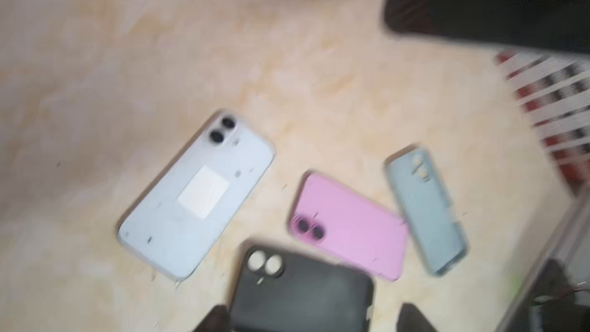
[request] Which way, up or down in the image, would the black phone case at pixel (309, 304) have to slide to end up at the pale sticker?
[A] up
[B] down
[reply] [A]
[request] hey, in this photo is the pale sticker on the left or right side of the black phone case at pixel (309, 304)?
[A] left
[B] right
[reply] [A]
